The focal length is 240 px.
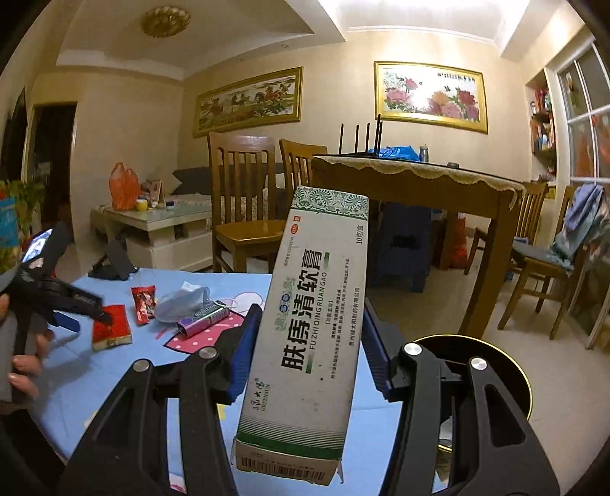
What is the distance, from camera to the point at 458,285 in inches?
58.33

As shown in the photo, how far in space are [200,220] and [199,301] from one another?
4.582 ft

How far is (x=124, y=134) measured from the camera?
2.264 meters

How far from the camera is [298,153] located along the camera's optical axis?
142.2 cm

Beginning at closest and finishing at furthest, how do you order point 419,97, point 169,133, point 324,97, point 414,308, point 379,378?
point 379,378, point 414,308, point 419,97, point 324,97, point 169,133

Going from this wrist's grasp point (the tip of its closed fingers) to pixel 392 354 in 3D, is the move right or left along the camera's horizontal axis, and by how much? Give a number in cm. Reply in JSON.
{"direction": "right", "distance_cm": 2.9}

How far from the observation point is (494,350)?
27.1 centimetres

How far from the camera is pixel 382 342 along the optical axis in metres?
0.080

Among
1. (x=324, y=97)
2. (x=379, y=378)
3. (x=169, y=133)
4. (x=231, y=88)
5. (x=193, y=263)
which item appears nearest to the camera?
(x=379, y=378)

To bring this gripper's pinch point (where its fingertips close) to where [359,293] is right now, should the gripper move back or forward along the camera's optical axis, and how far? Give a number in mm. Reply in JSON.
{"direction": "back", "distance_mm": 26}

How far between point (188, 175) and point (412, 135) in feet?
9.471

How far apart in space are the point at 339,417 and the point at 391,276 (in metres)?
1.611

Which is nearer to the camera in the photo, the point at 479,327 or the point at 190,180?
the point at 479,327

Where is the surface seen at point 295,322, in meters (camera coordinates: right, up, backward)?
(-0.005, -0.032, -0.093)

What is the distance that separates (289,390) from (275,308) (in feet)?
0.116

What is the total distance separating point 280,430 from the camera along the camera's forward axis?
0.065 metres

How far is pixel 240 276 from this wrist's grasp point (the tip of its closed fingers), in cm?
35.6

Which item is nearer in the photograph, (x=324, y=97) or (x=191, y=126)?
(x=324, y=97)

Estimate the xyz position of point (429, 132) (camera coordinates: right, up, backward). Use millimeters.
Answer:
(1146, 1072, -1810)

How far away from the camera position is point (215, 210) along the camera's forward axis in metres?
1.116

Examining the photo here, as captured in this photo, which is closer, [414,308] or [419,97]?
[414,308]

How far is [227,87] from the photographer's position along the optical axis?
2.568 m

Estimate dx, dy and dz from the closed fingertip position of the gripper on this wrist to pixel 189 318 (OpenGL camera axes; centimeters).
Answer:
(-16.3, -6.2, -15.0)

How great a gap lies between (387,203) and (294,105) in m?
1.751

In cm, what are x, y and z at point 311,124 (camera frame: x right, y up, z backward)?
(3.9, 129.6, -228.1)

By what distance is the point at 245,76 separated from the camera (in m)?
2.417

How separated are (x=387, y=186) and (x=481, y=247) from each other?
56.91 inches
